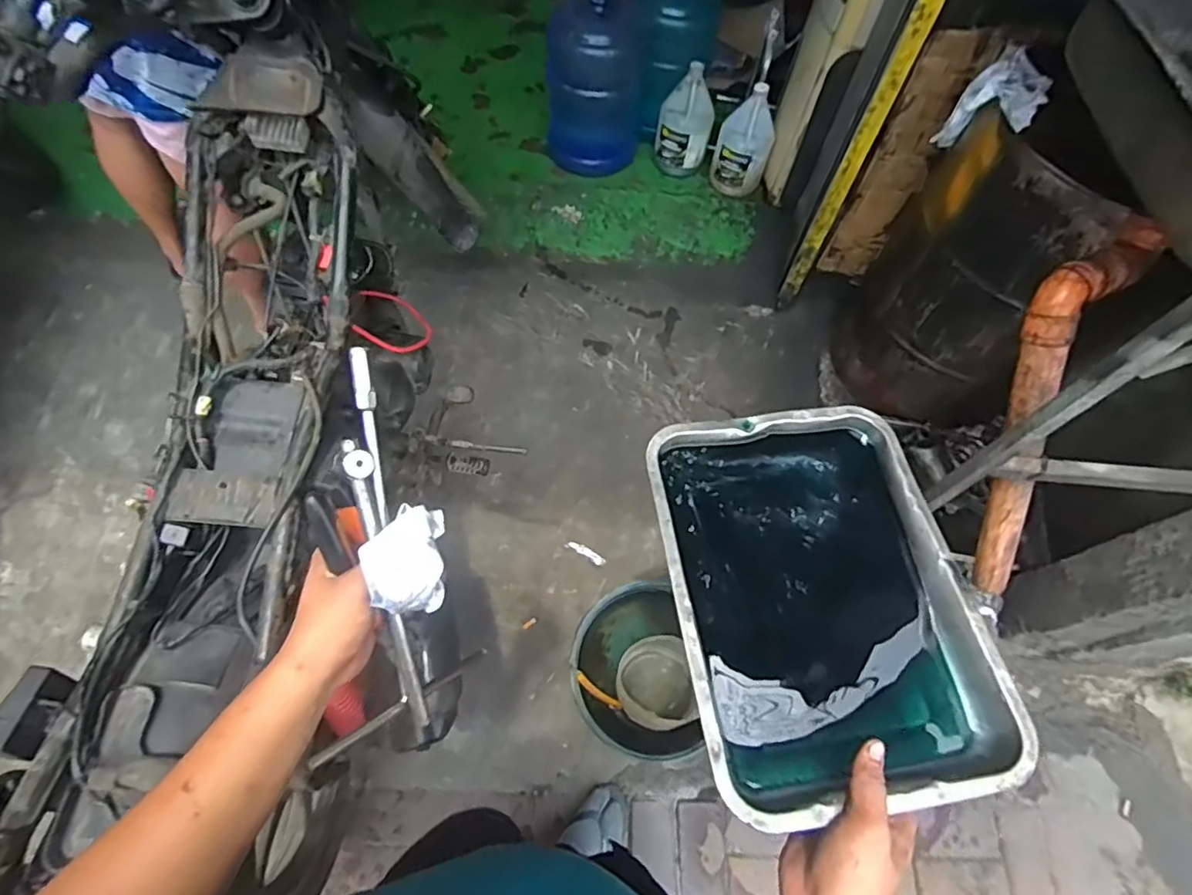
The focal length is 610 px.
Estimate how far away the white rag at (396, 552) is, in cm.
49.2
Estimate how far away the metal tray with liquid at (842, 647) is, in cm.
55.4
